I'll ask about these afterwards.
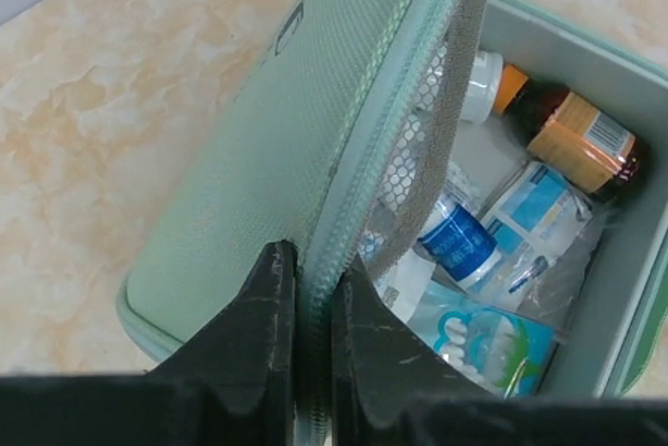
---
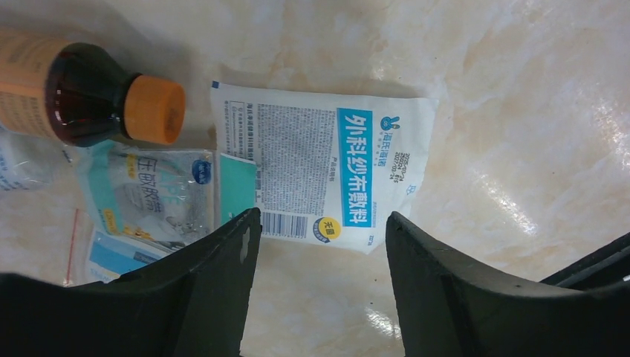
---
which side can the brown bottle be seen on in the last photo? left
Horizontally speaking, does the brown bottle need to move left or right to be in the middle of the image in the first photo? left
